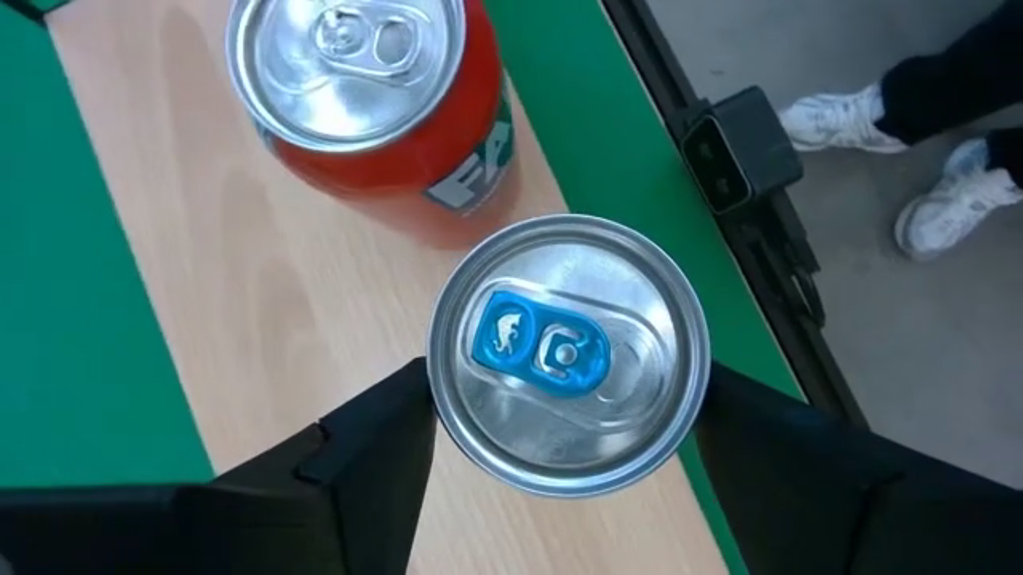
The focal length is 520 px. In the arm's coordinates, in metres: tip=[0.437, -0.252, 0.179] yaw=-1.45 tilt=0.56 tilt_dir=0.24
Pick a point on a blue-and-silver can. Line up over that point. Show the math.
Blue-and-silver can: pixel (569, 352)
Spot straight below the gripper: (563, 382)
Gap right in the image ~ 0.001 m
Gap up in the image ~ 0.005 m
Image right, in the arm's axes = (cos(yaw), sin(yaw)) = (cos(-1.45), sin(-1.45)) = (0.121, -0.993)
Image up, in the arm's axes = (-sin(yaw), cos(yaw)) = (0.993, 0.121)
Move = gap right * image right + gap up * image up = 0.001 * (0.121, -0.993) + 0.005 * (0.993, 0.121) = (0.005, 0.000) m
Target = tip + move = (0.437, -0.252) + (0.005, 0.000) = (0.442, -0.252) m
Length of the move = sqrt(0.005**2 + 0.000**2) = 0.005 m
Lined up before the move (within 0.02 m)? 0.005 < 0.02, so yes
